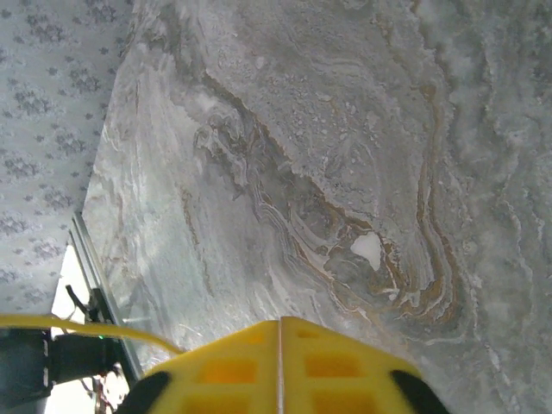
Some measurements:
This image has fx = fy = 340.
Distance of point <178, 55> from the lens?
A. 3.3 inches B. 7.1 inches C. 15.2 inches D. 1.6 inches
C.

How much extra depth does point <451, 116> have over point <288, 373>?
A. 16.2 inches B. 4.0 inches C. 8.1 inches
B.

Which is nearer to the camera, would you say: point <113, 400> or point <477, 120>?
A. point <113, 400> B. point <477, 120>
B.

From where the camera is, is point <38, 189> the more distant one compared to point <272, 379>?
A. No B. Yes
B.

Distance of point <288, 373> relative to point <113, 400>?
A. 11.2 inches B. 6.6 inches C. 19.1 inches
C.

